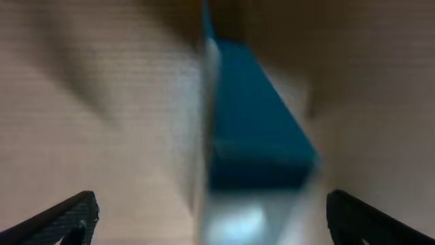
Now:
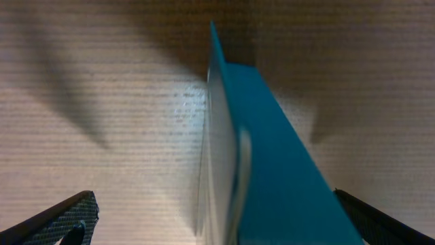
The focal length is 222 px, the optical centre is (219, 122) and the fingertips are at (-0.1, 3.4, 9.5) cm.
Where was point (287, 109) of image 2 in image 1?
[282, 86]
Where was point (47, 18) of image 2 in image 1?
out of view
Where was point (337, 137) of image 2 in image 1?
[332, 114]
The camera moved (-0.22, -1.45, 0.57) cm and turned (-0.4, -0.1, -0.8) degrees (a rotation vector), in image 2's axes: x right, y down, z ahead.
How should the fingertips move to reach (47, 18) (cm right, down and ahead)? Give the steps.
In image 1: out of view, so can't triangulate
Estimated depth ~ 8.4 cm
Right of the camera = (x - centre x) * depth / focal length = (47 - 219) * 8.4 / 222 = -6.5 cm
Down from the camera = (y - centre y) * depth / focal length = (18 - 122) * 8.4 / 222 = -3.9 cm
From the fingertips = (right, down, depth) - fingertips = (-6.5, -3.9, 8.4) - (-0.1, 3.4, 9.5) = (-6.4, -7.3, -1.1) cm
Would closing now pinch that exact spot? no
